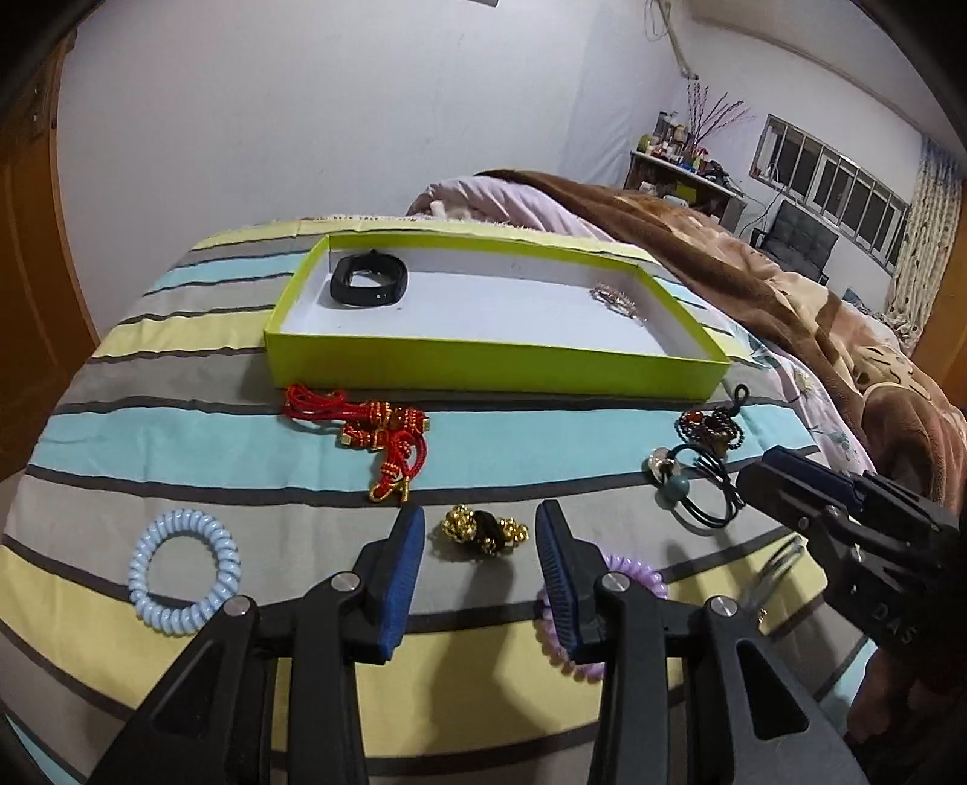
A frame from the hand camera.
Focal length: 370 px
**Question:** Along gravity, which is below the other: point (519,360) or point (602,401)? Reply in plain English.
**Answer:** The one that's lower is point (602,401).

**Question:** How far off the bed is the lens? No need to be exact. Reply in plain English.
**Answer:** The camera is 13 cm above the bed.

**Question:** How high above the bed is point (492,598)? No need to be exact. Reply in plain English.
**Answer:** Relative to the bed, the height of point (492,598) is 0 cm.

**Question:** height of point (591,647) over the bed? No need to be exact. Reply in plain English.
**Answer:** Relative to the bed, the height of point (591,647) is 6 cm.

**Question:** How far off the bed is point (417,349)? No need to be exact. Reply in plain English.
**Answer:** Measured up from the bed, point (417,349) is at 3 cm.

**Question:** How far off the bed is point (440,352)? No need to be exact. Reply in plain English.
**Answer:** Point (440,352) is 3 cm above the bed.

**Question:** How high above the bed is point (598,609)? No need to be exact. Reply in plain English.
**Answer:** Measured up from the bed, point (598,609) is at 5 cm.

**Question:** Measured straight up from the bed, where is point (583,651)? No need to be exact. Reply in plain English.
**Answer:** Measured up from the bed, point (583,651) is at 6 cm.

